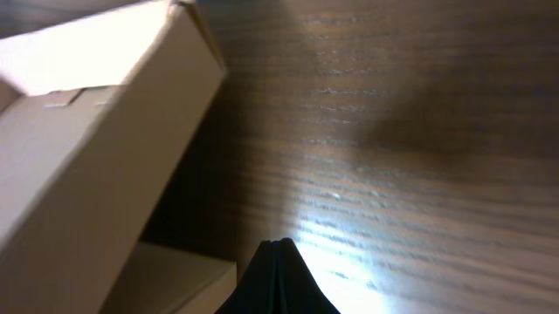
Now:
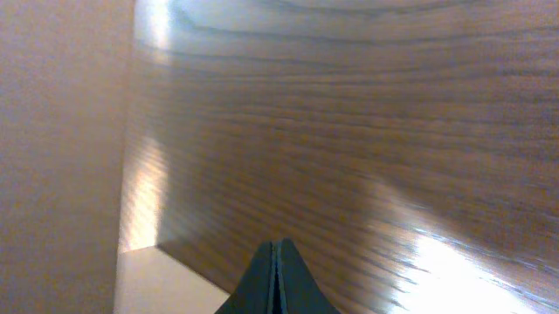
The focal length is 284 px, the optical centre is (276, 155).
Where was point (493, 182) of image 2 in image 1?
[305, 97]
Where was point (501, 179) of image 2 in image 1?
[309, 94]
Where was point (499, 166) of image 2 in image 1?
[307, 86]
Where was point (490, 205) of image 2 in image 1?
[305, 113]
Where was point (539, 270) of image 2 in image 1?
[329, 148]
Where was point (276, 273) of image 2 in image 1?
on the gripper
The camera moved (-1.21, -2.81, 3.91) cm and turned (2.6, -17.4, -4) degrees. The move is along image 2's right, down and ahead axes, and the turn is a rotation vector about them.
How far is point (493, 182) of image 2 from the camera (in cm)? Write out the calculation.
Match in image 1: (305, 97)
Lens distortion: small
Corrected for the turn = (305, 97) rotated by (-2.6, 17.4, 4) degrees = (401, 112)
Disparity in x = 401 - 493 = -92 px
Pixels from centre = 401 - 276 = 125 px
Depth = (focal length * move right - pixels from centre * move ahead) / disparity = (284 * (-1.21) - 125 * 3.91) / (-92) = (-343.64 - 488.75) / (-92) = -832.39 / (-92) = 9.0 cm
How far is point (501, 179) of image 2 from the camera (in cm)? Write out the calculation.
Match in image 1: (309, 94)
Lens distortion: small
Corrected for the turn = (309, 94) rotated by (-2.6, 17.4, 4) degrees = (406, 108)
Disparity in x = 406 - 501 = -95 px
Pixels from centre = 406 - 276 = 130 px
Depth = (focal length * move right - pixels from centre * move ahead) / disparity = (284 * (-1.21) - 130 * 3.91) / (-95) = (-343.64 - 508.3) / (-95) = -851.94 / (-95) = 9.0 cm
